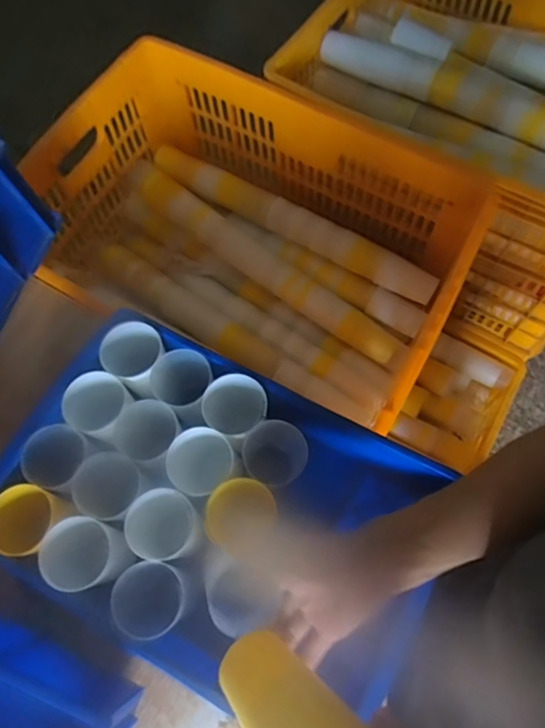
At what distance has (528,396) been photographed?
1.351 m

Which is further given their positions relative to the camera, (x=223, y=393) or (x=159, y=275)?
(x=159, y=275)

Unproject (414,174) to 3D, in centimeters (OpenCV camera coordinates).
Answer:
(21.7, -28.7, 76.7)

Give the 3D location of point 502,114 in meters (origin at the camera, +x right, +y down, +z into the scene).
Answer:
(0.375, -0.405, 0.821)

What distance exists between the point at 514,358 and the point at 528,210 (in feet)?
1.231

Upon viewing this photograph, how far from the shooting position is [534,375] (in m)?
1.364

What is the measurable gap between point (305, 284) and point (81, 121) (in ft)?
1.469

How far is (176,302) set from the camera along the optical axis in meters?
0.911

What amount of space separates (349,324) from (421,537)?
21.86 inches

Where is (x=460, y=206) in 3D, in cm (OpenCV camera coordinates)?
(28.8, -24.0, 76.9)

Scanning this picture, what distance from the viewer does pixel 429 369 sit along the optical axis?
1.053 metres

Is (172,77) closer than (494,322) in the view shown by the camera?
Yes

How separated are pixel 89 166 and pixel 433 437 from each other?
81.3 centimetres

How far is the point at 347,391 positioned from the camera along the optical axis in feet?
2.786

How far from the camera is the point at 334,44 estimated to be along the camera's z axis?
884mm

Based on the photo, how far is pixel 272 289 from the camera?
0.929 m

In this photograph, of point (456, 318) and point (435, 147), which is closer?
point (435, 147)

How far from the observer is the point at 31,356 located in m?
0.643

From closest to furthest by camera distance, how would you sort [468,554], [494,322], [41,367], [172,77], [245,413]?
[468,554]
[245,413]
[41,367]
[172,77]
[494,322]

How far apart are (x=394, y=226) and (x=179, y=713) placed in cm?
78.1

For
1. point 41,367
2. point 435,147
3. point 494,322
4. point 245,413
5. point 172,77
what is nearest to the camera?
point 245,413

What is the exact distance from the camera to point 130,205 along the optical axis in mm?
964

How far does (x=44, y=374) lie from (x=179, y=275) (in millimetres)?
368
